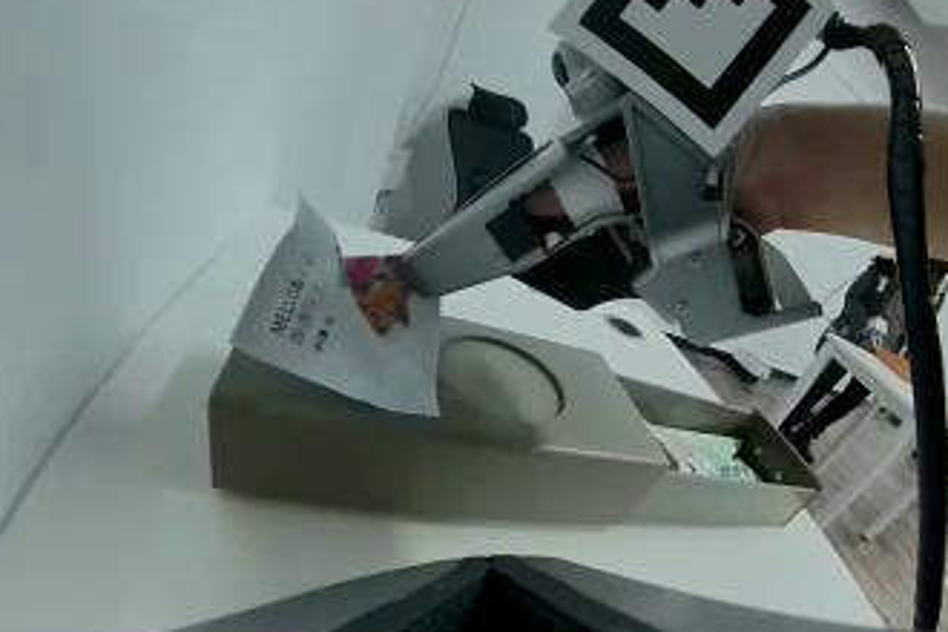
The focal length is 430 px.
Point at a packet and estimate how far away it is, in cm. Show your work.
Location: (334, 317)
Endpoints: (261, 272), (439, 348)
Size in pixels = √((439 - 261)² + (348 - 272)²) = 194 px
True size ≈ 8.4 cm
Distance = focal length · true size / size in pixels = 430 · 8.4 / 194 = 18.6 cm
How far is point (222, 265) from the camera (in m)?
0.363
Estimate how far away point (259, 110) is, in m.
0.383
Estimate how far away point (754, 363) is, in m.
3.099
